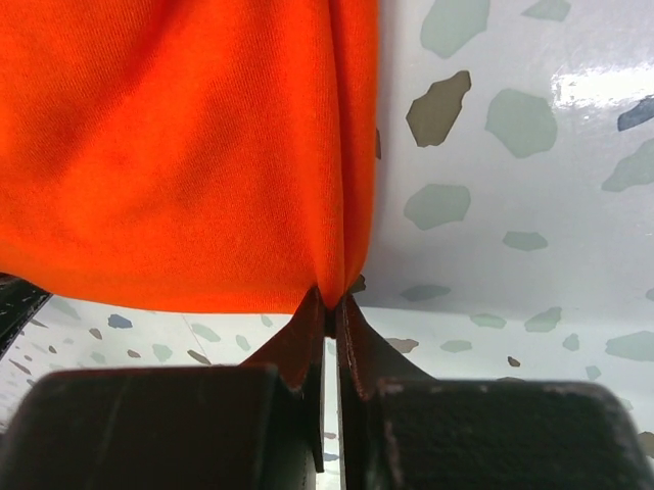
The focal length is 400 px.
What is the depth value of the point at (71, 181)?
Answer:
Approximately 0.134 metres.
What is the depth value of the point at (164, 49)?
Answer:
Approximately 0.102 metres.
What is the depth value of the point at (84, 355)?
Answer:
Approximately 0.259 metres.
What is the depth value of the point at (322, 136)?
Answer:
Approximately 0.101 metres.
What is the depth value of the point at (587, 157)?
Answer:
Approximately 0.095 metres.
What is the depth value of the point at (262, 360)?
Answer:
Approximately 0.083 metres.
